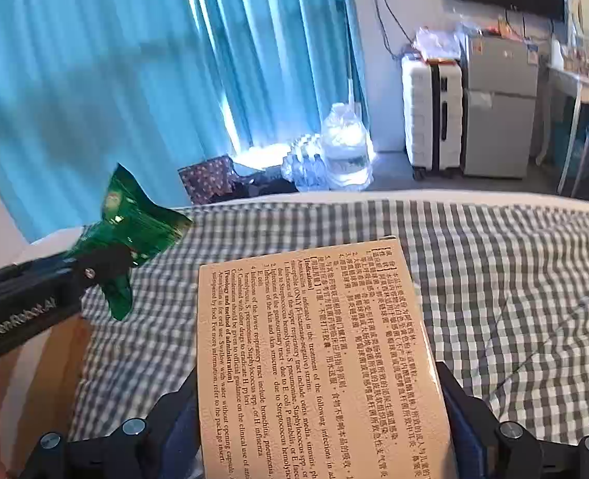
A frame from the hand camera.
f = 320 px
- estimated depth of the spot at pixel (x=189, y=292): 0.4 metres.
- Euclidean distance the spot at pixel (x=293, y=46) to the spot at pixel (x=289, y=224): 1.7 metres.
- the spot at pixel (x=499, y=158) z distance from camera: 1.4 metres.
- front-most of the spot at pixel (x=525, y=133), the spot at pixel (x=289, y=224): The spot at pixel (x=289, y=224).
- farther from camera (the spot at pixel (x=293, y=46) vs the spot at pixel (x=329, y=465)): The spot at pixel (x=293, y=46).
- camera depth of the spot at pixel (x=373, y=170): 1.8 metres.
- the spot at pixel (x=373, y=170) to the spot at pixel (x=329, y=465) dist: 1.8 metres.
